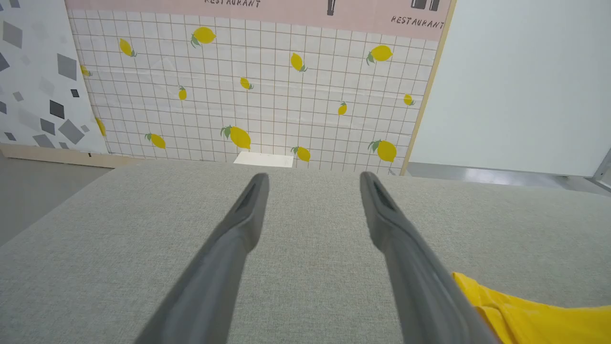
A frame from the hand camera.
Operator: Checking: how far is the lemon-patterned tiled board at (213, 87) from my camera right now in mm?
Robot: 840
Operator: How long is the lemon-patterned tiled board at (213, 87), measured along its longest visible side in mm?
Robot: 1251
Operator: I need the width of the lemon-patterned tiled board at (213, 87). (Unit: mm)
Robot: 460
